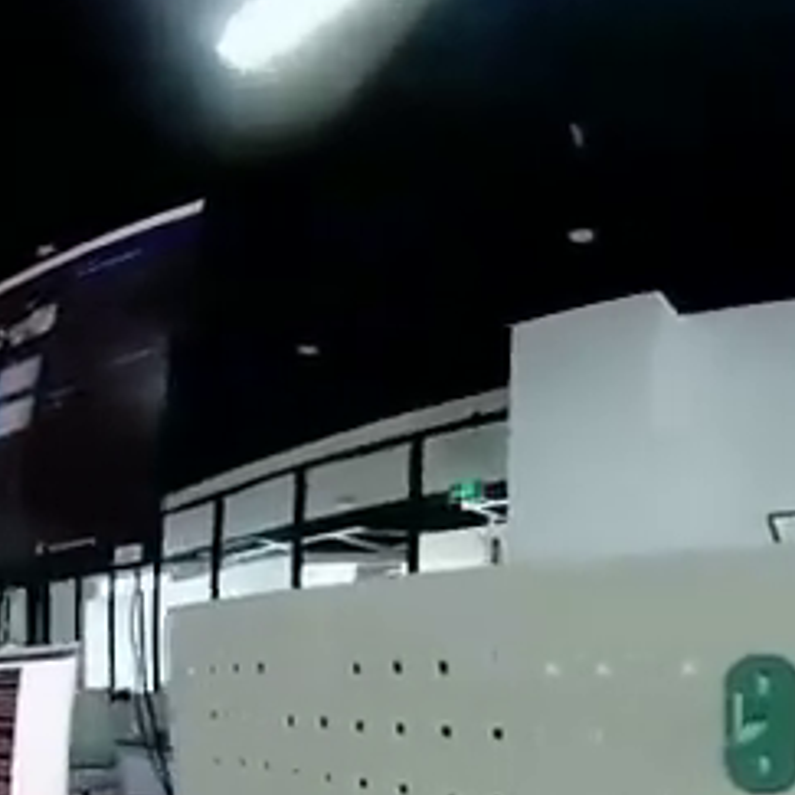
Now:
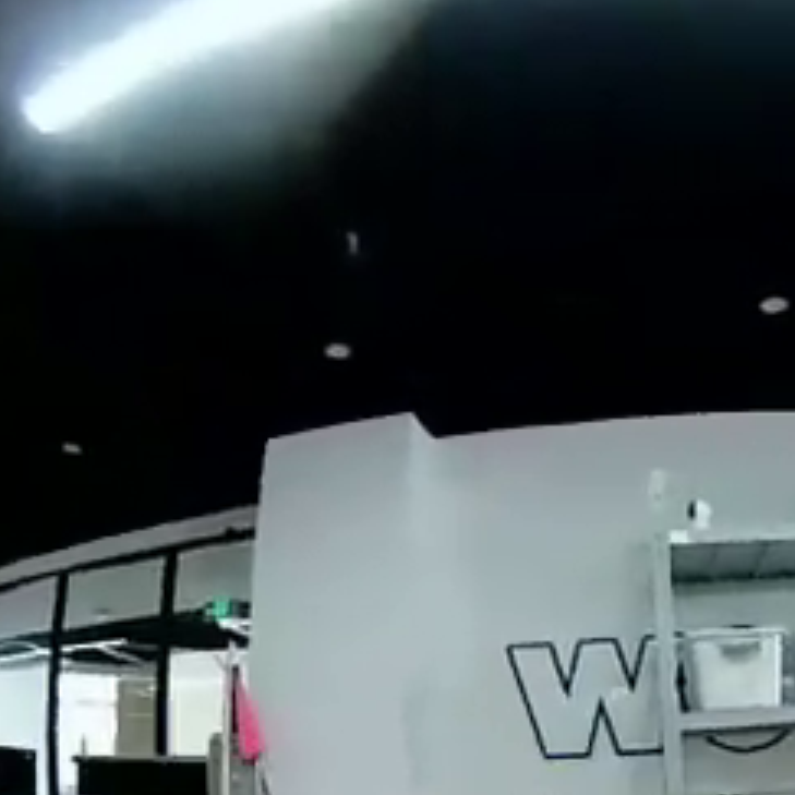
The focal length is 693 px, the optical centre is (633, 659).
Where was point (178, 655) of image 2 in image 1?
[428, 538]
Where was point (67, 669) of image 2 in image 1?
[307, 559]
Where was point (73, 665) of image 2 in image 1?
[312, 556]
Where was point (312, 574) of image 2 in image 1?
[570, 448]
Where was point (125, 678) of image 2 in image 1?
[375, 560]
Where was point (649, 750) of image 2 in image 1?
out of view
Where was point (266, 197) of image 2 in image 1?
[482, 98]
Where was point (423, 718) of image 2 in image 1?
hidden
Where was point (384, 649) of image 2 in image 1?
[647, 518]
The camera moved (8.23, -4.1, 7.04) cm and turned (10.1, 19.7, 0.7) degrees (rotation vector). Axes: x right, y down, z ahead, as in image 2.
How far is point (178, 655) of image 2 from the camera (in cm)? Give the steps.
In image 1: (428, 538)
Lens distortion: too large to triangulate
Depth ≈ 329.6 cm
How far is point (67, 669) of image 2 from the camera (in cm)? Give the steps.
In image 1: (307, 559)
Lens distortion: too large to triangulate
Depth ≈ 333.7 cm
